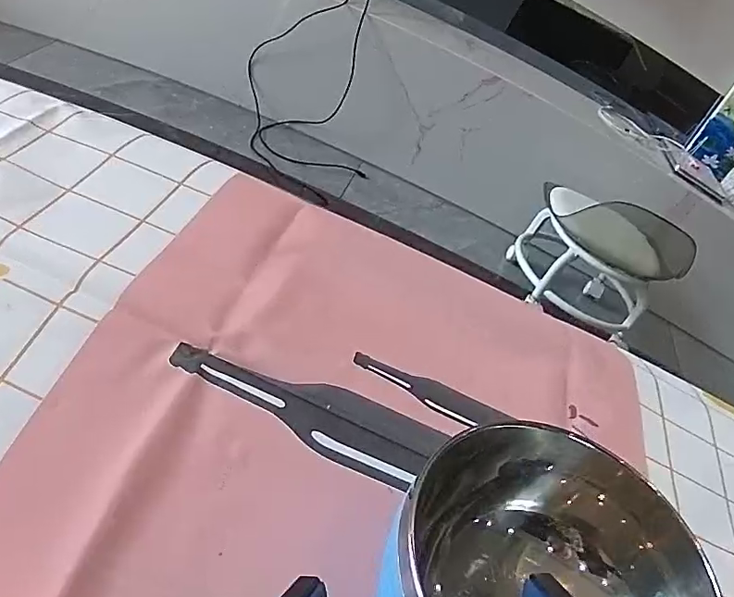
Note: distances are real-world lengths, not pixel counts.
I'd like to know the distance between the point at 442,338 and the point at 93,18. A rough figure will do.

1.4 metres

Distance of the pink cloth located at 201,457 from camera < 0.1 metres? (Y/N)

N

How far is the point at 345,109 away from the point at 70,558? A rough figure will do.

1.3 metres

